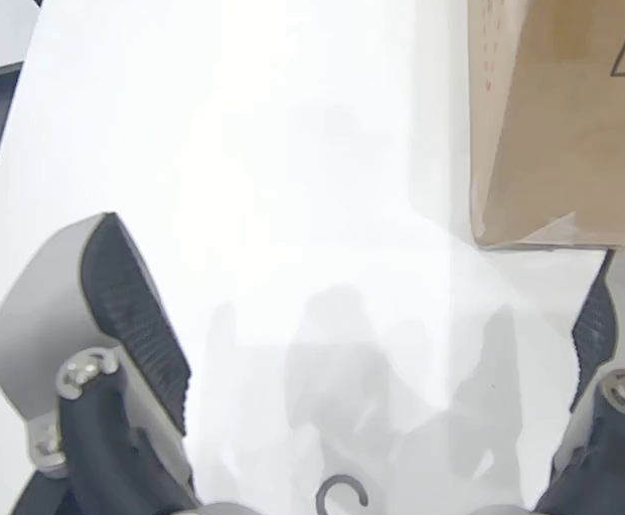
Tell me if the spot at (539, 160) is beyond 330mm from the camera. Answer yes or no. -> No
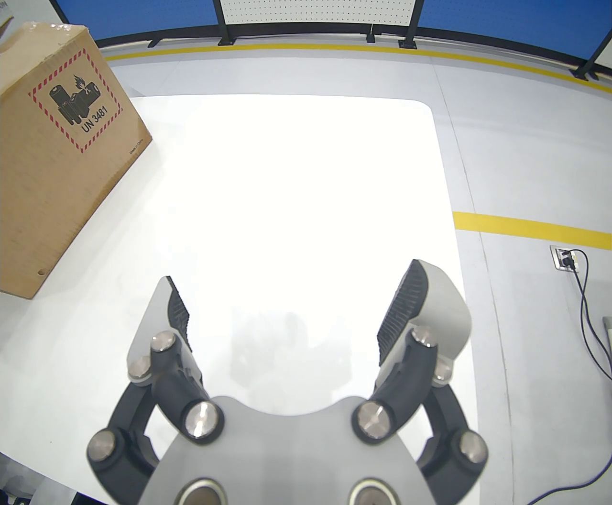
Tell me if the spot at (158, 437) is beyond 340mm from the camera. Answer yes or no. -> No
